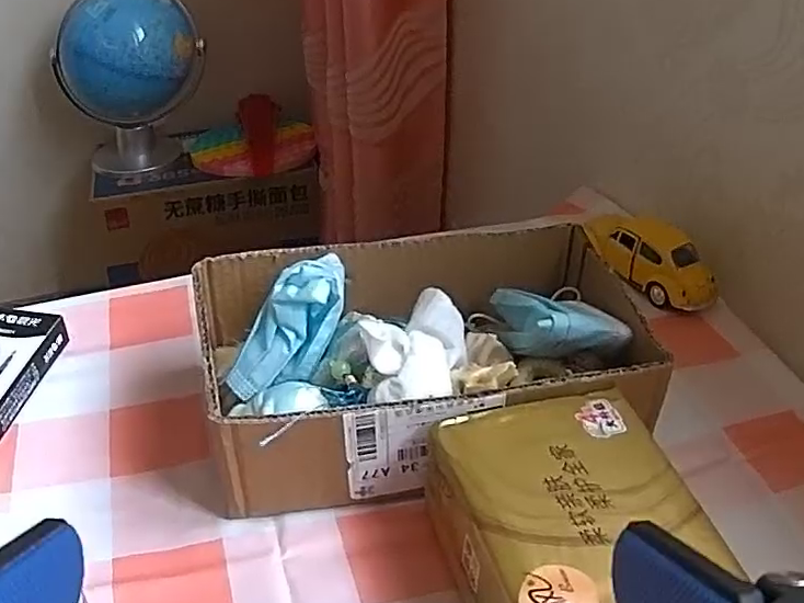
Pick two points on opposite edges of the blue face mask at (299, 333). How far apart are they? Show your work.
Real size: about 4.2 cm
Edges: (258, 311), (327, 348)
Size in the image = sqrt((327 - 258)^2 + (348 - 311)^2) = 78 px
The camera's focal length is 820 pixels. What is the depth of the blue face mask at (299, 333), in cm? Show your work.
Distance = focal length * real size / size in the image = 820 * 4.2 / 78 = 44.2 cm
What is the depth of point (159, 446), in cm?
43.7
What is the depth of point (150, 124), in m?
1.190
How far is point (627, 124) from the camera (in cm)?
62.2
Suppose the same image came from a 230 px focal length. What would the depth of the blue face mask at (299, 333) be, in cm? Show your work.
Distance = focal length * real size / size in the image = 230 * 4.2 / 78 = 12.4 cm
